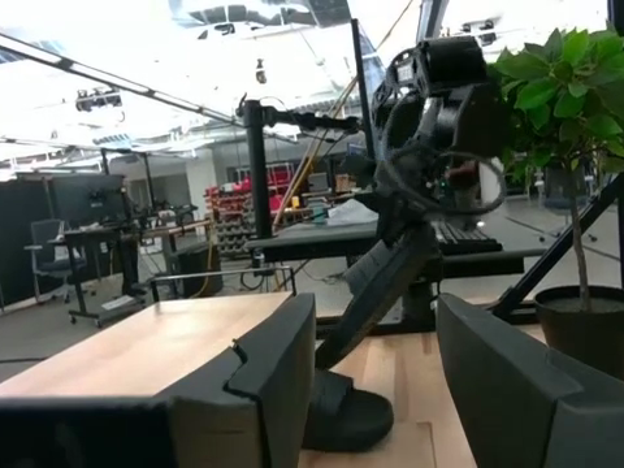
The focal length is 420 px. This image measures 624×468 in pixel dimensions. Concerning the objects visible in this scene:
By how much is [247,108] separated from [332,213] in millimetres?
502

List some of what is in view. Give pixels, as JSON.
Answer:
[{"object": "office chair", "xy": [51, 247]}]

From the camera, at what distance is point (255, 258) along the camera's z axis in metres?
1.33

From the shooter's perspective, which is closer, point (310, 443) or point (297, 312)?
point (297, 312)

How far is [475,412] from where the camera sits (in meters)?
0.08

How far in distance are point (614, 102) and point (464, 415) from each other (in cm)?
52.0

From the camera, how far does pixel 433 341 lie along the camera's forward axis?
28.41 inches

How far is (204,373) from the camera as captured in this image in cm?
6.5

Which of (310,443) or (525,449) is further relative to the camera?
(310,443)

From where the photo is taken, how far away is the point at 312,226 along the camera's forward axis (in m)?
1.45

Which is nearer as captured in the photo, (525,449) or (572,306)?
(525,449)

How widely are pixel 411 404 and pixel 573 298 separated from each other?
290mm

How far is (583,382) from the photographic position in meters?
0.06

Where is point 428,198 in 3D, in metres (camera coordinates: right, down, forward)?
(0.129, -0.040, 0.459)

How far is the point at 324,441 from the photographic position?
0.46m

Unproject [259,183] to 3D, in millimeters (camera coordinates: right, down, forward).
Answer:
(-149, -144, 1230)

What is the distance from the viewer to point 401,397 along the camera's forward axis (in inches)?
21.85
